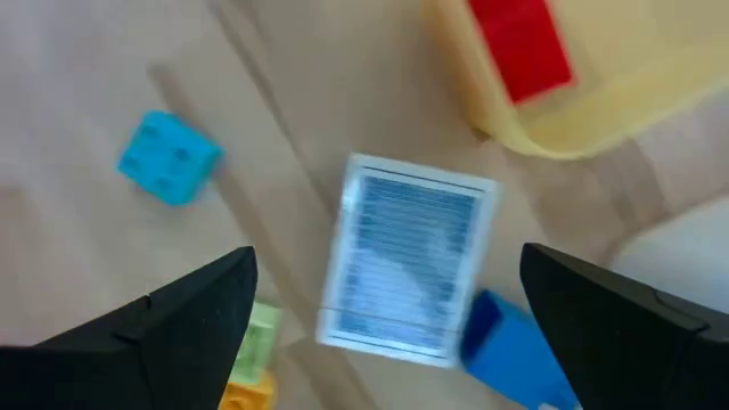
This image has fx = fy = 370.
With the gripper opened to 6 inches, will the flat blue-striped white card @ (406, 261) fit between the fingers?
yes
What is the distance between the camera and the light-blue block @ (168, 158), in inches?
I'd estimate 6.5 inches.
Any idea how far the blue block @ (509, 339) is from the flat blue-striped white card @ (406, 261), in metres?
About 0.056 metres apart.
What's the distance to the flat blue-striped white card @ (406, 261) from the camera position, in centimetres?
The flat blue-striped white card @ (406, 261) sits about 17.0 centimetres away.
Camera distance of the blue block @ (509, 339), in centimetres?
Roughly 16.0 centimetres from the viewpoint.
